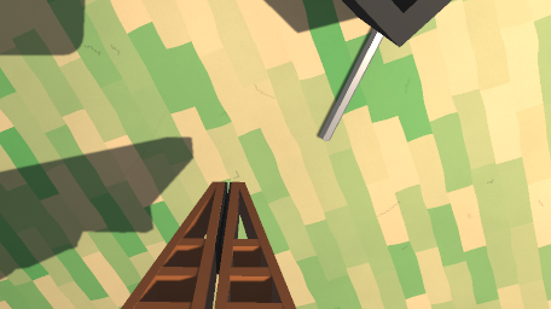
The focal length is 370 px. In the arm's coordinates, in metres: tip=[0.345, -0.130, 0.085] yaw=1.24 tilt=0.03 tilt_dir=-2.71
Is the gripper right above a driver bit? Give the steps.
Driver bit: pixel (352, 85)
Where the gripper would land: (241, 126)
Gap right in the picture ~ 0.045 m
Gap up in the picture ~ 0.022 m
Picture right, in the arm's axes = (cos(yaw), sin(yaw)) = (cos(1.24), sin(1.24)) = (0.325, 0.946)
Picture up, in the arm's axes = (-sin(yaw), cos(yaw)) = (-0.946, 0.325)
Move = gap right * picture right + gap up * picture up = 0.045 * (0.325, 0.946) + 0.022 * (-0.946, 0.325) = (-0.006, 0.050) m
New position = tip + move = (0.345, -0.130) + (-0.006, 0.050) = (0.339, -0.080) m
Distance to move = sqrt((-0.006)**2 + 0.050**2) = 0.050 m
Lined up (within 0.02 m)? 0.050 >= 0.02, so no
